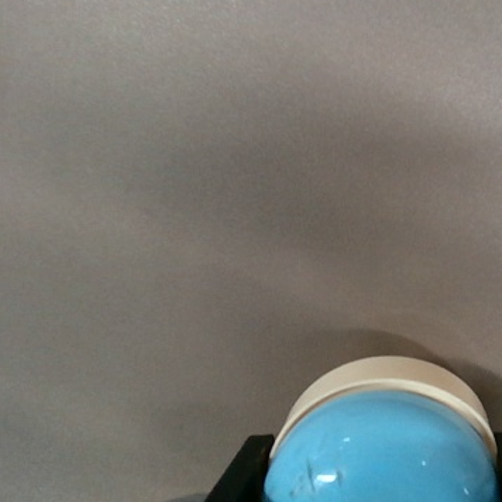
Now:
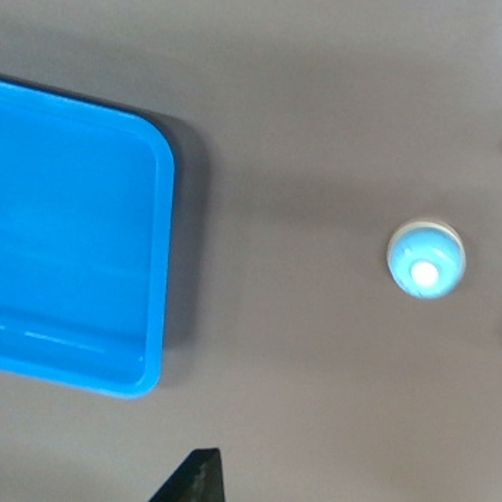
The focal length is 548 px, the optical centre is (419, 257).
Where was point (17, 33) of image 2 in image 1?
out of view
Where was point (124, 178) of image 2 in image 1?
out of view
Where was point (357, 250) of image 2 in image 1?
[208, 381]
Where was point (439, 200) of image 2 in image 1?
[448, 299]
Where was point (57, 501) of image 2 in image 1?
out of view
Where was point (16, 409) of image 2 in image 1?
out of view
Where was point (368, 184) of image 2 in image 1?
[269, 214]
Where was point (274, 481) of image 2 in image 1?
out of view
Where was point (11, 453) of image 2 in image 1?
out of view
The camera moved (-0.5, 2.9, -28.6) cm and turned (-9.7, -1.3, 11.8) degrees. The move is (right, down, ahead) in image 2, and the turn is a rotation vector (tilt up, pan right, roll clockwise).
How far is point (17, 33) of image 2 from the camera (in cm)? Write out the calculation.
Same point in image 1: out of view, so can't triangulate
Estimated depth ≈ 42.0 cm
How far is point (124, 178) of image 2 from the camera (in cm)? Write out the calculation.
Same point in image 1: out of view, so can't triangulate
Estimated depth ≈ 45.4 cm
